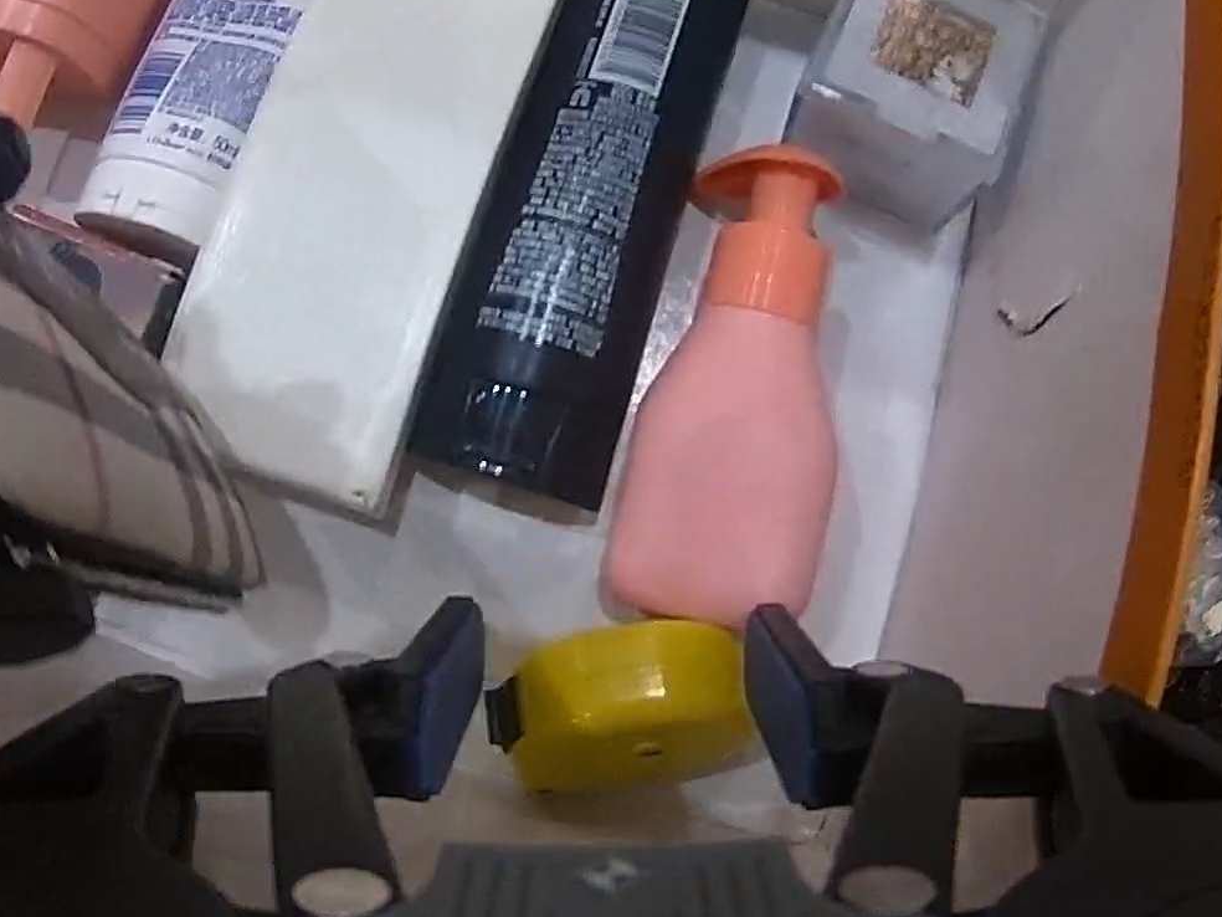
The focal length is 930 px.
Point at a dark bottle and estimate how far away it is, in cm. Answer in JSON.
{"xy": [584, 215], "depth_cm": 20.9}
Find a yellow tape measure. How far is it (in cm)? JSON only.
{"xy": [621, 706], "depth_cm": 19.0}
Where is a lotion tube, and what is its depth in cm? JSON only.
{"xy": [211, 66], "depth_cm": 21.3}
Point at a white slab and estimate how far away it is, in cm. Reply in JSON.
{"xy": [373, 190], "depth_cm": 20.9}
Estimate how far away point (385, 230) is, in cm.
20.8
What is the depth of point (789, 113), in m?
0.220
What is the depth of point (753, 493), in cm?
20.2
